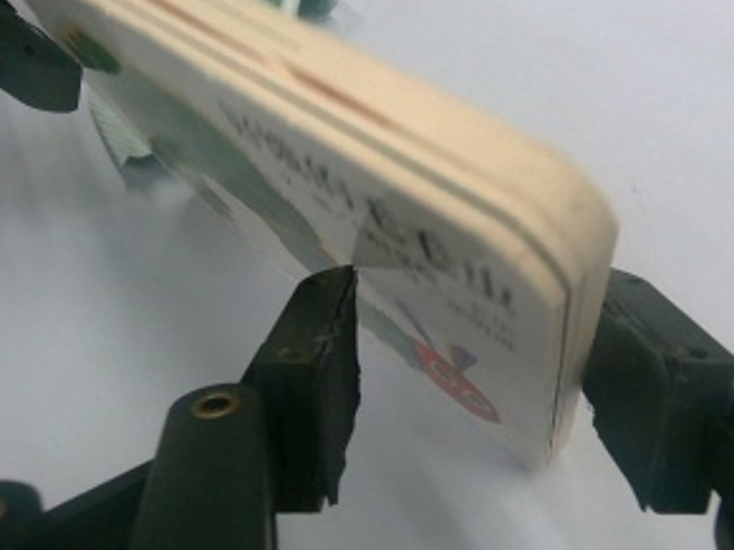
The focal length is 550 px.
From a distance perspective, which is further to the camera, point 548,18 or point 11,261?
point 548,18

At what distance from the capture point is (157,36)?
3.01 inches

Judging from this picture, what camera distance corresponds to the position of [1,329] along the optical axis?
21.5 centimetres

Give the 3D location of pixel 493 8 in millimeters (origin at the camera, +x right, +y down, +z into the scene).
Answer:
(70, -148, 298)

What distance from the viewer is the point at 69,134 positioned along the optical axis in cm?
28.2

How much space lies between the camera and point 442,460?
160 mm

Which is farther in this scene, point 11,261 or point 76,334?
point 11,261

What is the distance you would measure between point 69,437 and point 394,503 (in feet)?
0.35

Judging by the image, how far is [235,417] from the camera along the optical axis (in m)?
0.07

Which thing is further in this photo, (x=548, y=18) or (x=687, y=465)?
(x=548, y=18)

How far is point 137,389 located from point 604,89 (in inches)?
9.08

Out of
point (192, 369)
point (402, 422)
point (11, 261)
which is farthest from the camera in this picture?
point (11, 261)

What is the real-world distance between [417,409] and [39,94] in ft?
0.50

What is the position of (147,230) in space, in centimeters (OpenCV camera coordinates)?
(-8.9, -1.8, 23.5)

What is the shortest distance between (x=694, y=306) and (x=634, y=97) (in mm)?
113

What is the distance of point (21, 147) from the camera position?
0.28 m

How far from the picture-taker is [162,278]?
21.8cm

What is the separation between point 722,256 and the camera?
18.4 centimetres

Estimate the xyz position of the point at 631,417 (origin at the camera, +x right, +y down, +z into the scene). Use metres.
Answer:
(0.038, 0.020, 0.075)

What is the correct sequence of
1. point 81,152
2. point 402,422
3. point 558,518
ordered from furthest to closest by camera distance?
point 81,152 → point 402,422 → point 558,518

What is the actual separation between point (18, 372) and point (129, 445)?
0.182ft

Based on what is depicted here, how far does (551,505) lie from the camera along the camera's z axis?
0.482 ft

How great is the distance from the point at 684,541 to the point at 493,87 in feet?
0.66
